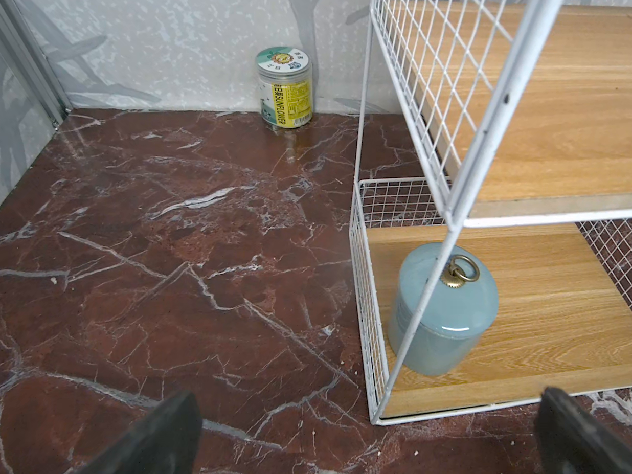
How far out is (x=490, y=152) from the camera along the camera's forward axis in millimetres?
94

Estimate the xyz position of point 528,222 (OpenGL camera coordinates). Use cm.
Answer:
(7.9, 0.5, -11.7)

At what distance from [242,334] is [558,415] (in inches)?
12.03

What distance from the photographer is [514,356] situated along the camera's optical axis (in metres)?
0.315

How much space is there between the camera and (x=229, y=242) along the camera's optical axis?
0.416 metres

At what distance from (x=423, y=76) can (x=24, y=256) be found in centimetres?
44.1

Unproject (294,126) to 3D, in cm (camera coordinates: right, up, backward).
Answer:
(-3.1, 16.5, -54.4)

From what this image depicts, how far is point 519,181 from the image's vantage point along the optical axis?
115mm

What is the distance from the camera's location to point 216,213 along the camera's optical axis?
1.453 ft

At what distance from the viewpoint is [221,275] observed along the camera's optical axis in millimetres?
391

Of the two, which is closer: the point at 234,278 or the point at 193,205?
the point at 234,278

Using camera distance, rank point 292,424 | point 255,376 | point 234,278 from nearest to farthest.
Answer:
1. point 292,424
2. point 255,376
3. point 234,278

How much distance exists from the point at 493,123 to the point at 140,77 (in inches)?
23.98

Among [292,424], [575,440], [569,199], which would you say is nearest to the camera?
[575,440]

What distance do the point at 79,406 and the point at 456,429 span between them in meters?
0.315

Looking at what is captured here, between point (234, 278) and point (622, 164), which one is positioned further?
point (234, 278)

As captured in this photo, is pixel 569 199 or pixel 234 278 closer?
pixel 569 199

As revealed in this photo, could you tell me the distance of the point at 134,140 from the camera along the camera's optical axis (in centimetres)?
52.6

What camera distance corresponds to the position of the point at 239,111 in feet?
1.875

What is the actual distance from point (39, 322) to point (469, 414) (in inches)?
15.85

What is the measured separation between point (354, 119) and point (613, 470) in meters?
0.550

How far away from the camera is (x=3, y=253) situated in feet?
1.356

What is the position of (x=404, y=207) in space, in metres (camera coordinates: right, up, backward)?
(0.119, 0.037, -0.444)
